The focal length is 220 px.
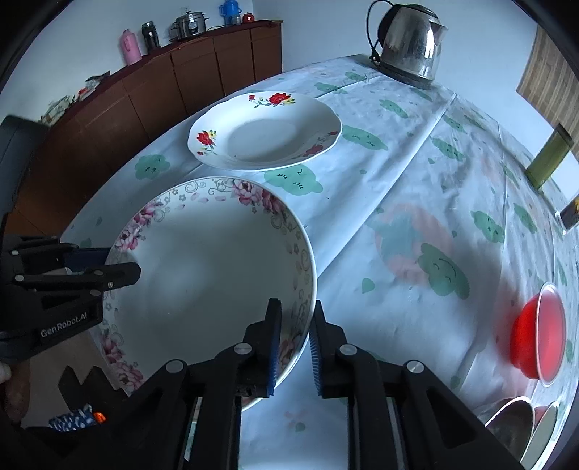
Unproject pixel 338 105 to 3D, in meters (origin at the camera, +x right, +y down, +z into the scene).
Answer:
(0.073, -0.225, 0.292)

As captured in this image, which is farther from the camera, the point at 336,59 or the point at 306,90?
the point at 336,59

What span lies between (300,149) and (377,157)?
9.2cm

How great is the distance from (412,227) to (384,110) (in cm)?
23.5

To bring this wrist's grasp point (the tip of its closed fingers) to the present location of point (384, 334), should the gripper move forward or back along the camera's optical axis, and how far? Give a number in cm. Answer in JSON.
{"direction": "forward", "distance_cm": 2.2}

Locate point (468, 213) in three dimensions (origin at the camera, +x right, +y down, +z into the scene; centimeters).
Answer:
(21.4, -4.4, 20.4)

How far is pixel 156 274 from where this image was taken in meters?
0.163

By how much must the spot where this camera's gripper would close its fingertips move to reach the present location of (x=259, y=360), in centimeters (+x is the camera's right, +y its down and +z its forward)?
(-1.3, 0.5, -5.5)

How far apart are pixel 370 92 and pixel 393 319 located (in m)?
0.404

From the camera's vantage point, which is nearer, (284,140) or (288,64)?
(284,140)

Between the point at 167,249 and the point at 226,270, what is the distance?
5.9cm

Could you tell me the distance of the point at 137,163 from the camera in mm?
237

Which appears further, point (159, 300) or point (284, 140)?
point (284, 140)

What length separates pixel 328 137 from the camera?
8.33 inches

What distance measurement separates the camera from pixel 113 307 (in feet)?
0.439

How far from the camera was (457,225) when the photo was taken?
19.6cm

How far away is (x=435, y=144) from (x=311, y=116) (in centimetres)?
19.7

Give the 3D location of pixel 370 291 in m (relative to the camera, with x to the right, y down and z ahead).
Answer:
(0.062, 0.034, 0.166)

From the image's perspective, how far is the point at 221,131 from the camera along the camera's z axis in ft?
0.796

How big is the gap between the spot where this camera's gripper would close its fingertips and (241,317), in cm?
4.1

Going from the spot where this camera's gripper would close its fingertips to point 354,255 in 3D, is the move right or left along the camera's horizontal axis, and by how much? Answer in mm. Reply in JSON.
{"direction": "right", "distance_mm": 51}

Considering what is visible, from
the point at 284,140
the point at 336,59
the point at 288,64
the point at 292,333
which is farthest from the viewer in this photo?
the point at 288,64

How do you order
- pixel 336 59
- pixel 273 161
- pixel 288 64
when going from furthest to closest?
pixel 288 64 > pixel 336 59 > pixel 273 161

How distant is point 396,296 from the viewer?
6.47 inches

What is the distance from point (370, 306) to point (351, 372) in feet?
0.335

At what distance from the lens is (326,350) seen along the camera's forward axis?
0.079m

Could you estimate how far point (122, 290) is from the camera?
145 millimetres
